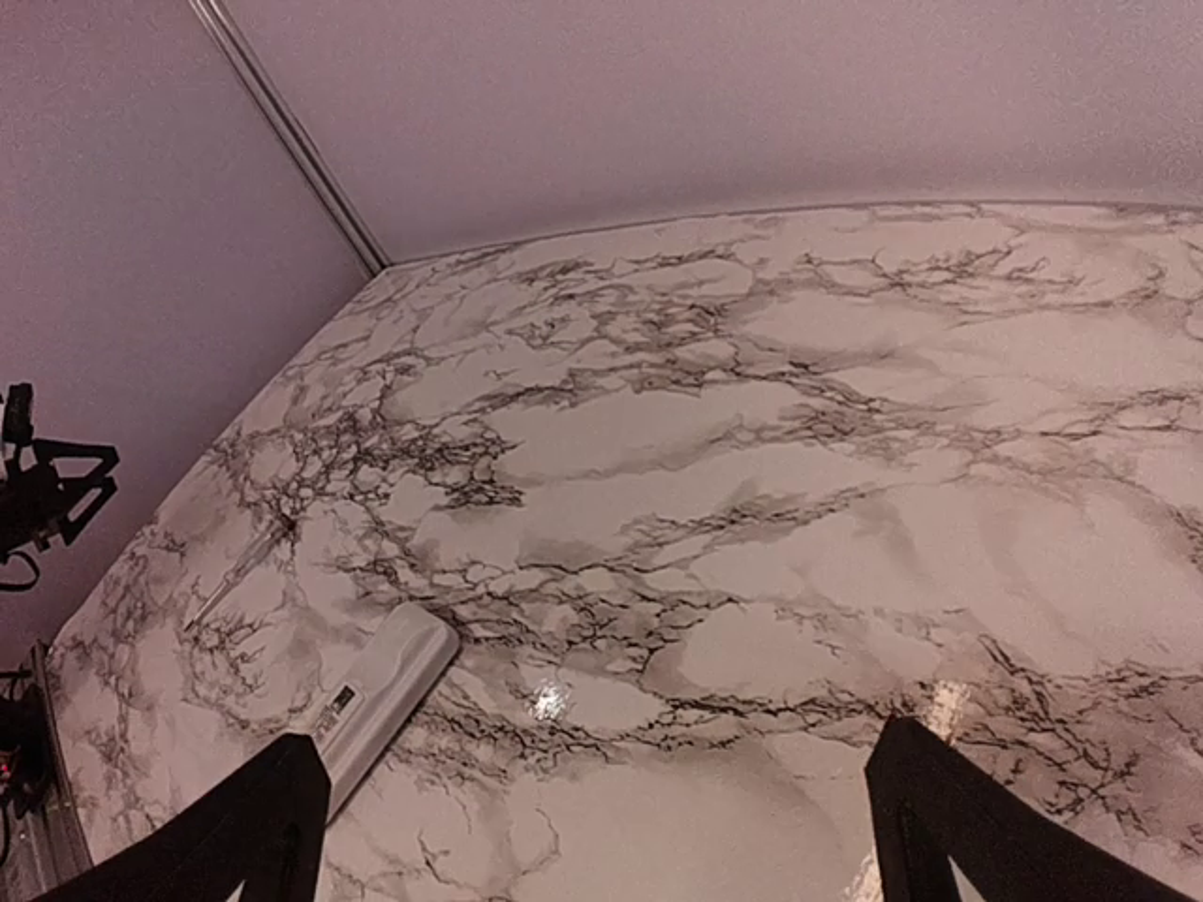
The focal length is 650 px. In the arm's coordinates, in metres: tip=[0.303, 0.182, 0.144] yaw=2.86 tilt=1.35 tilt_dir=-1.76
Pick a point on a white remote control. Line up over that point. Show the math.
White remote control: pixel (410, 649)
Spot straight below the gripper: (766, 889)
Gap right in the image ≈ -0.152 m
Gap up in the image ≈ 0.128 m
Image right, in the arm's axes = (cos(yaw), sin(yaw)) = (cos(2.86), sin(2.86)) = (-0.961, 0.278)
Image up, in the arm's axes = (-sin(yaw), cos(yaw)) = (-0.278, -0.961)
Move = gap right × image right + gap up × image up = -0.152 × (-0.961, 0.278) + 0.128 × (-0.278, -0.961) = (0.110, -0.165) m
Goal = tip + move = (0.303, 0.182) + (0.110, -0.165) = (0.413, 0.017) m
Length of the move = √(0.110² + (-0.165)²) = 0.198 m
Lined up before the move (within 0.02 m)? 0.198 ≥ 0.02, so no
